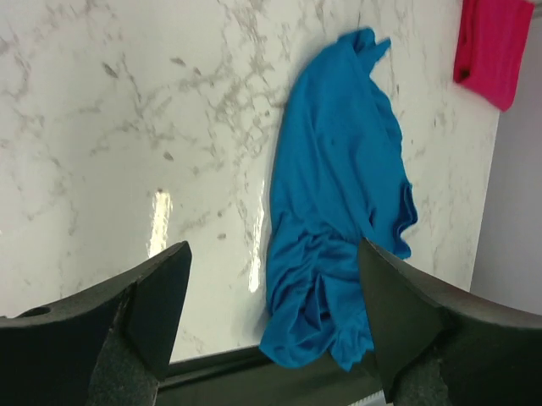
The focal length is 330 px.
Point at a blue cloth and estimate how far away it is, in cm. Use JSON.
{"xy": [341, 188], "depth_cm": 45.8}
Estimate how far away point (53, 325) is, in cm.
5.7
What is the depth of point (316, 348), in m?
0.435
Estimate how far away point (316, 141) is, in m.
0.423
